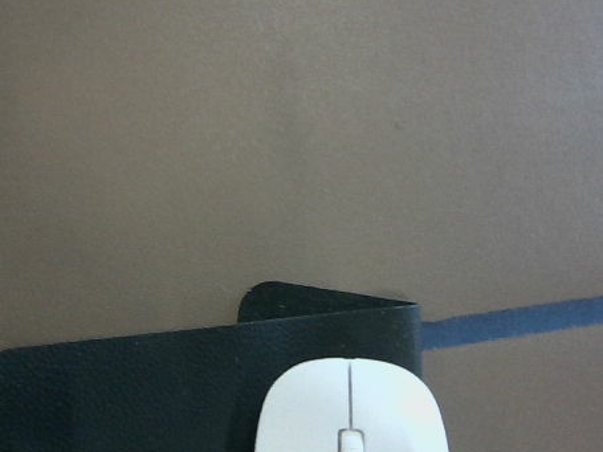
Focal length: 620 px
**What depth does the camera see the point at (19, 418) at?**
18.4cm from the camera.

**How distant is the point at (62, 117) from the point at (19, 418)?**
Roughly 9.6cm.

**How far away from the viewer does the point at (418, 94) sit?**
The point at (418, 94) sits about 23.0cm away.

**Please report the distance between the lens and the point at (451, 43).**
23.5cm or so.

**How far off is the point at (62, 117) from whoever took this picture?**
Around 20.2cm.

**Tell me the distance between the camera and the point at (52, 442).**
Approximately 18.5cm.

